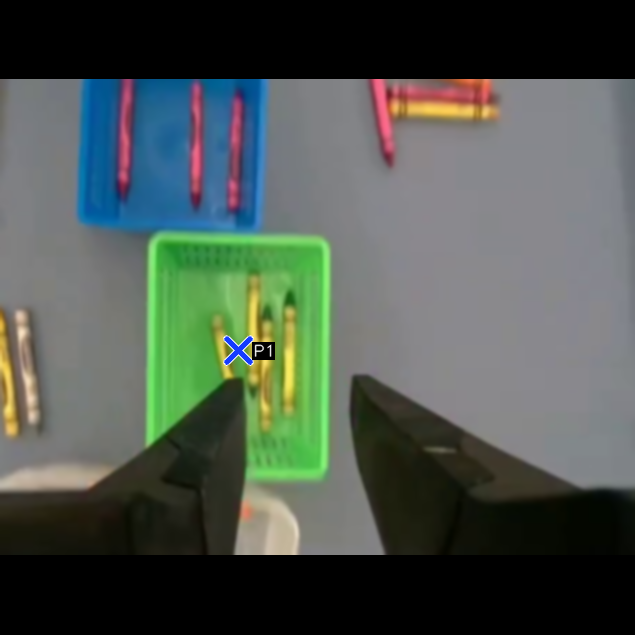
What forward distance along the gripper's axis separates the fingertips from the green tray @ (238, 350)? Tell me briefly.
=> Still 8.3 inches.
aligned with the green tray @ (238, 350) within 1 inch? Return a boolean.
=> false
